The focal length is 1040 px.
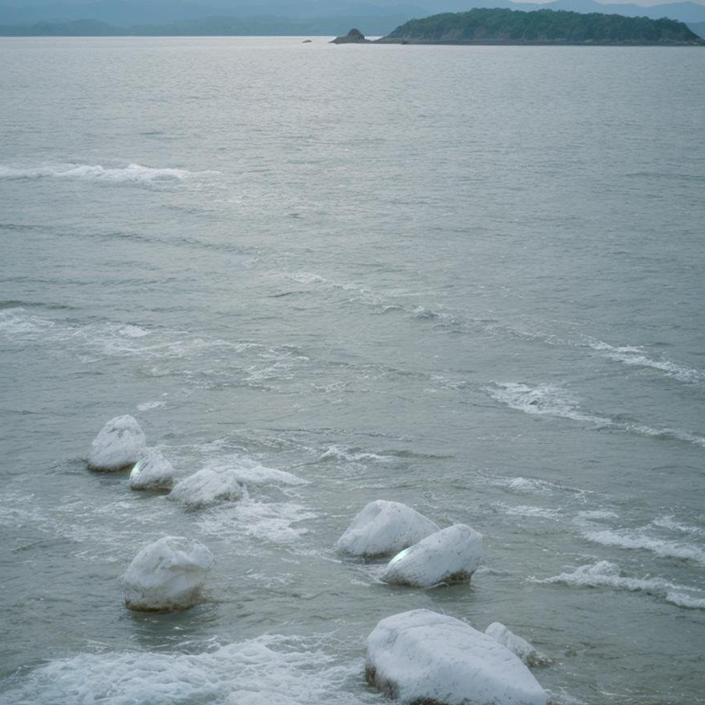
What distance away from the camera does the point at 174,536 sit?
1444 centimetres

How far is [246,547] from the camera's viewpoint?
14.6 m

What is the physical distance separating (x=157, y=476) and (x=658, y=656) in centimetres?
803

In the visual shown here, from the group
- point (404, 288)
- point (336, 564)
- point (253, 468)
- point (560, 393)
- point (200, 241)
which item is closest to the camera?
point (336, 564)

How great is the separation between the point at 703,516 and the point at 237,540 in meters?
6.86

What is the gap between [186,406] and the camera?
20.0 meters

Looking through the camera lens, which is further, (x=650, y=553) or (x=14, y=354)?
(x=14, y=354)

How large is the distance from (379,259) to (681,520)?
18.2 m

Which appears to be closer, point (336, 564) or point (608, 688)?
point (608, 688)

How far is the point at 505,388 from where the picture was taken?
20844mm

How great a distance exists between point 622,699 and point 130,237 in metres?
27.3

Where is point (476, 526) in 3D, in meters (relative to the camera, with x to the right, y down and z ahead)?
(1.82, 2.55, 15.39)

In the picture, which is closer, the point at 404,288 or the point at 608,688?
the point at 608,688

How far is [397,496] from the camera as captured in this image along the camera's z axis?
16.3m

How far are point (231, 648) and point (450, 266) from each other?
20.7 meters

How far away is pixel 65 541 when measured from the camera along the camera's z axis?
48.1 ft

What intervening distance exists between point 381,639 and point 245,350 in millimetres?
12730

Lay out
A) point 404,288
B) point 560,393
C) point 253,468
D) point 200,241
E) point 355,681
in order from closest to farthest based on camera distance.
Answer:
point 355,681 → point 253,468 → point 560,393 → point 404,288 → point 200,241

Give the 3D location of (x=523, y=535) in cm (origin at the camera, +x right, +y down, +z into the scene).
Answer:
(246, 262, 1512)

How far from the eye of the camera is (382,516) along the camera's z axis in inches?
564

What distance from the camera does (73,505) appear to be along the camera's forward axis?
15885mm

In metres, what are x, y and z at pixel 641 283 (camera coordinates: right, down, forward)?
(7.93, -1.89, 28.87)

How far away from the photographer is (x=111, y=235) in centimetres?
3559
